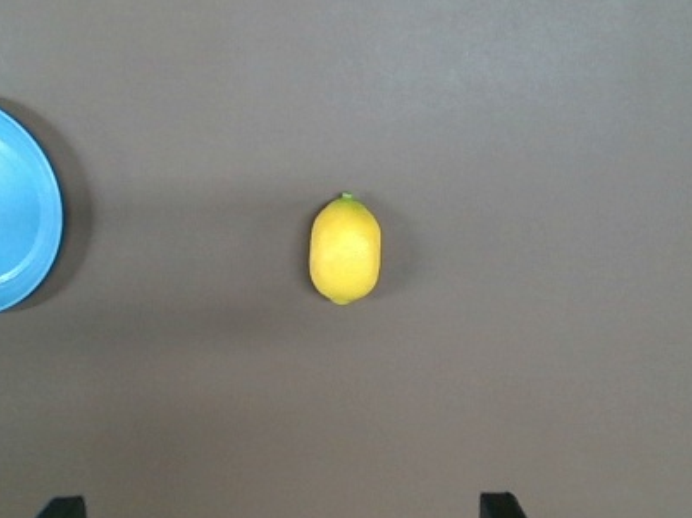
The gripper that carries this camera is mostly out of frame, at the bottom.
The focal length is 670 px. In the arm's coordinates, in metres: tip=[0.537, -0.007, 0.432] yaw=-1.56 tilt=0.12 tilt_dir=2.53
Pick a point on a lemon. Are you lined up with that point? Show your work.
Lemon: pixel (343, 250)
Going straight down, the gripper lands at: (342, 236)
Error right in the picture ≈ 0.000 m
Error up in the picture ≈ -0.011 m
Picture right, in the arm's axes = (cos(yaw), sin(yaw)) = (cos(-1.56), sin(-1.56)) = (0.011, -1.000)
Picture up, in the arm's axes = (-sin(yaw), cos(yaw)) = (1.000, 0.011)
Move = error right · picture right + error up · picture up = 0.000 · (0.011, -1.000) + (-0.011) · (1.000, 0.011) = (-0.011, 0.000) m
New position = tip + move = (0.537, -0.007) + (-0.011, 0.000) = (0.526, -0.007) m
Length of the move = √((-0.011)² + 0.000²) = 0.011 m
Lined up (within 0.02 m)? 0.011 < 0.02, so yes
